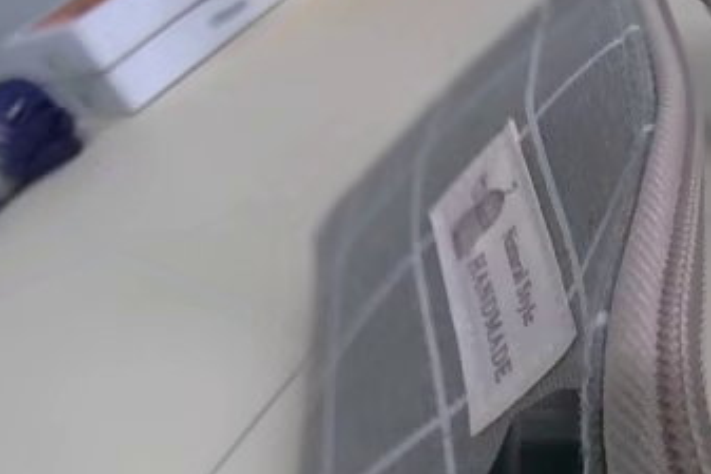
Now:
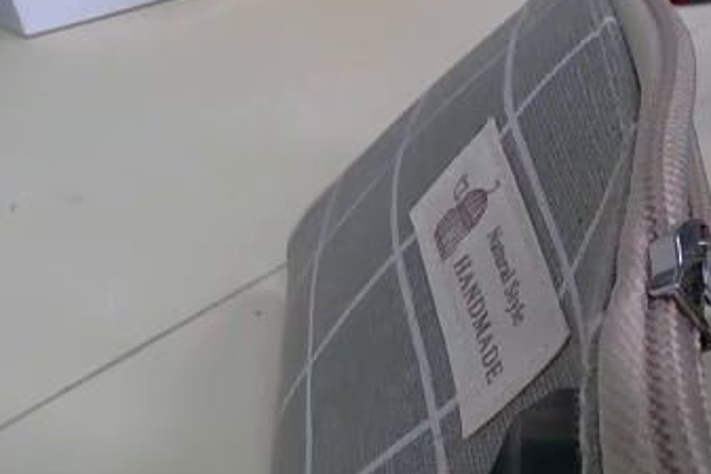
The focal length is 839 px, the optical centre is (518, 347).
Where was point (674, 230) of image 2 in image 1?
moved
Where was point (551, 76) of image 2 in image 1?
moved
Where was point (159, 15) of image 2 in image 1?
[235, 50]
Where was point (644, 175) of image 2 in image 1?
moved
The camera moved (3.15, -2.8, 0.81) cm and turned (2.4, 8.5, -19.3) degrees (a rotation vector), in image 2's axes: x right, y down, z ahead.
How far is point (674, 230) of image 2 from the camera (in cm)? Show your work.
In image 1: it moved, so can't triangulate
Depth by eye ≈ 8.7 cm
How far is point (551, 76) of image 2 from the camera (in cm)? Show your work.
In image 1: it moved, so can't triangulate
Depth by eye ≈ 15.0 cm
